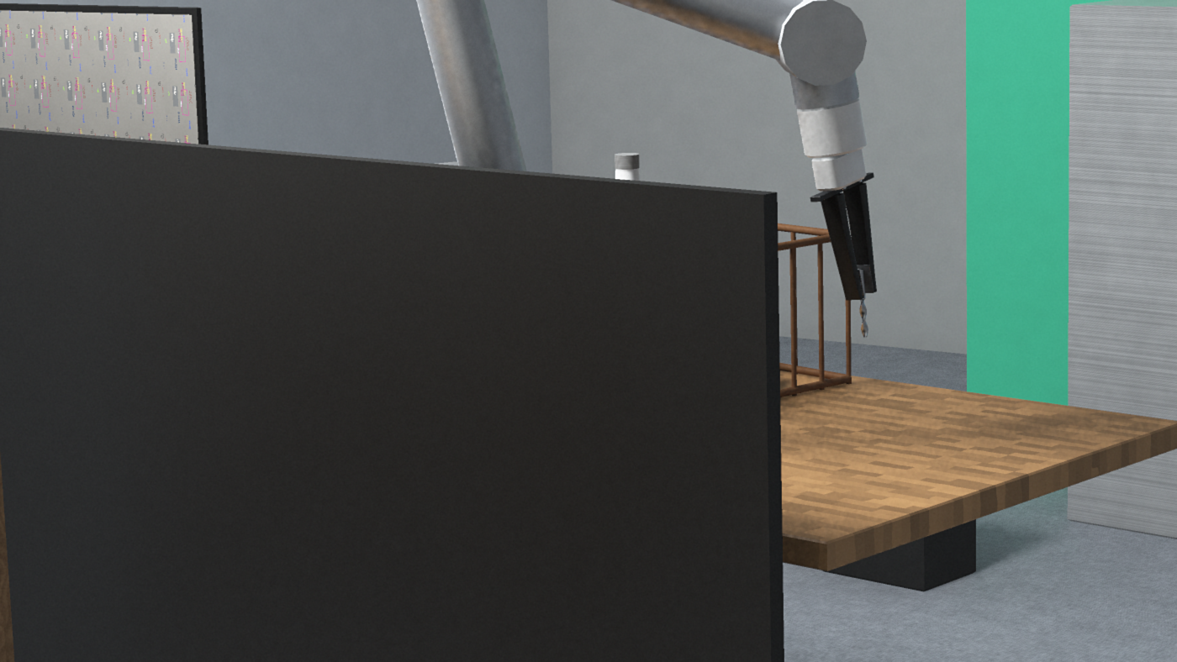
- the point at (350,517) range from camera: 2.91 m
- straight-line distance the point at (788,391) to the point at (831,365): 3.43 m
- measured depth of the point at (687,132): 7.17 m
- distance from camera to the point at (714,333): 2.51 m
